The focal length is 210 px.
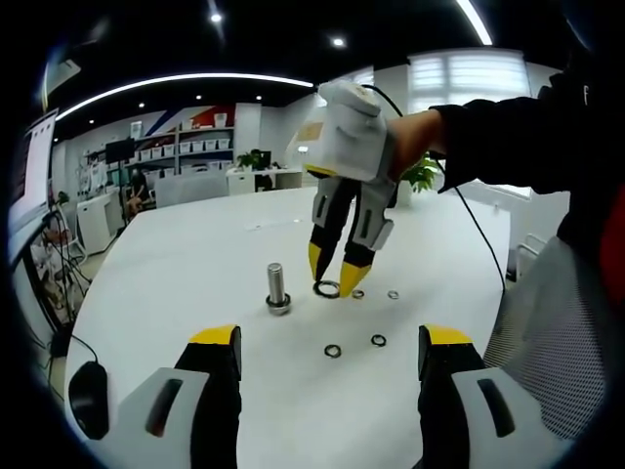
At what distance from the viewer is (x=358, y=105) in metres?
0.112

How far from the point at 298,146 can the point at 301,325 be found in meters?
0.202

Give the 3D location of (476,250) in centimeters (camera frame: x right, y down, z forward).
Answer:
(43.1, 3.1, 48.3)

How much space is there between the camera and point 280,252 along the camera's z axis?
1.421ft

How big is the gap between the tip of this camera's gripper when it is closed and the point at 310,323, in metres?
0.140

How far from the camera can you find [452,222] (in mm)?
757

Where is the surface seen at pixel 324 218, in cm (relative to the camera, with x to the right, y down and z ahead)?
(-0.2, -2.3, 22.5)

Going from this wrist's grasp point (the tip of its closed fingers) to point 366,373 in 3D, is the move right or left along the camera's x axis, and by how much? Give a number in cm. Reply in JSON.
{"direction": "right", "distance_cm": 3.8}

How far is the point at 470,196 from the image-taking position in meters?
1.885

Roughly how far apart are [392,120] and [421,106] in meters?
2.977

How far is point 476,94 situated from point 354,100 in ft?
9.594

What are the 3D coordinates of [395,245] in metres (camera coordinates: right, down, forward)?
(0.172, 0.015, 0.497)

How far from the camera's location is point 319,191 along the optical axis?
225 millimetres

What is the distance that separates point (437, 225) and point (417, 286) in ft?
1.526

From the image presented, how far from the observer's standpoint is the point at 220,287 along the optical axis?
29.7cm

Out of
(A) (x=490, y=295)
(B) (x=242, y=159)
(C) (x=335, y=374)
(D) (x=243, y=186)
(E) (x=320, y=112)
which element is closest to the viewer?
(E) (x=320, y=112)

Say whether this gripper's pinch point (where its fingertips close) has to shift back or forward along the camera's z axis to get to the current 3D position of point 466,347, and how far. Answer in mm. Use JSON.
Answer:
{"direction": "back", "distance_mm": 44}

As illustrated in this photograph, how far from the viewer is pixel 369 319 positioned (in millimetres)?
254

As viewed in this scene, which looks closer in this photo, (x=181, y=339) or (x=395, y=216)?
(x=181, y=339)

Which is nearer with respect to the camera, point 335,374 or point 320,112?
point 320,112

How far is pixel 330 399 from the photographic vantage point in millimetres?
148

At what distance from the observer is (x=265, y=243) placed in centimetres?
47.2

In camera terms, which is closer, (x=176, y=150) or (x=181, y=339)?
(x=181, y=339)

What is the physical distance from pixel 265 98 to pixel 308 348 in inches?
244.46

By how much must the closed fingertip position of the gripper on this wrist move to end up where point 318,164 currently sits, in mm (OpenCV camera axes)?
(-9, -111, 23)

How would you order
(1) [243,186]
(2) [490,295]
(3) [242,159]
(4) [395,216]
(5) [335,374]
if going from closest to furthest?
(5) [335,374]
(2) [490,295]
(4) [395,216]
(1) [243,186]
(3) [242,159]

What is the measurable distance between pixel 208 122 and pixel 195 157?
960mm
